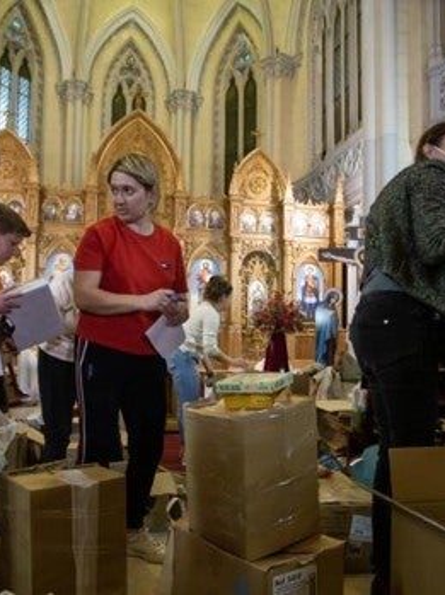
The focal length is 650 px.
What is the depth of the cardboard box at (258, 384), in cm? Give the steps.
Edge pixels: (214, 384), (292, 382)
Real span ≈ 19.7 cm
Span in the image = √((292 − 214)² + (384 − 382)²) = 78 px
Depth = focal length × real span / span in the image = 650 × 19.7 / 78 = 164.2 cm
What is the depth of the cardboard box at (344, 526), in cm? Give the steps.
Edge pixels: (344, 474), (345, 573)
Real span ≈ 37.2 cm
Span in the image = √((345 − 344)² + (573 − 474)²) = 99 px
Depth = focal length × real span / span in the image = 650 × 37.2 / 99 = 244.2 cm
